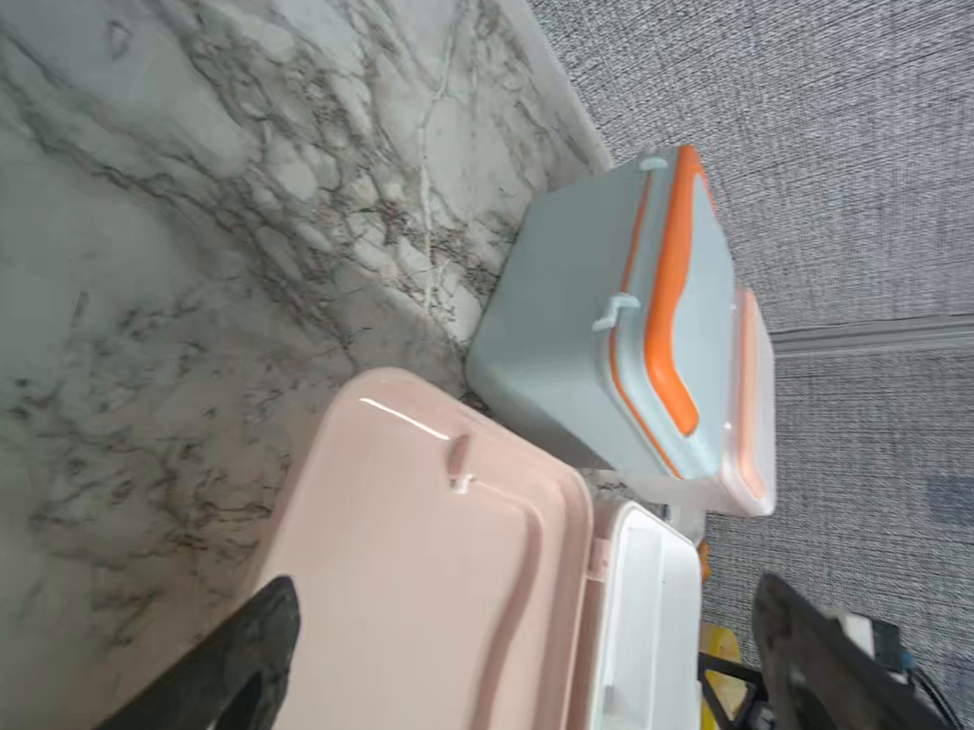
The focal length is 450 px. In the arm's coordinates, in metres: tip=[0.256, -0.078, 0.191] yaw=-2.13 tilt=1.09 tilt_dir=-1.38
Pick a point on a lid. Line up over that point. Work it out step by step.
Lid: pixel (427, 539)
Where the gripper would land: (185, 511)
Offset right in the image ≈ 0.063 m
Offset up in the image ≈ -0.012 m
Image right, in the arm's axes = (cos(yaw), sin(yaw)) = (cos(-2.13), sin(-2.13)) = (-0.531, -0.848)
Image up, in the arm's axes = (-sin(yaw), cos(yaw)) = (0.848, -0.531)
Move = offset right × image right + offset up × image up = 0.063 × (-0.531, -0.848) + (-0.012) × (0.848, -0.531) = (-0.044, -0.047) m
Goal = tip + move = (0.256, -0.078) + (-0.044, -0.047) = (0.212, -0.125) m
Distance to move = √((-0.044)² + (-0.047)²) = 0.064 m
Lined up before moving (within 0.02 m)? 0.064 ≥ 0.02, so no
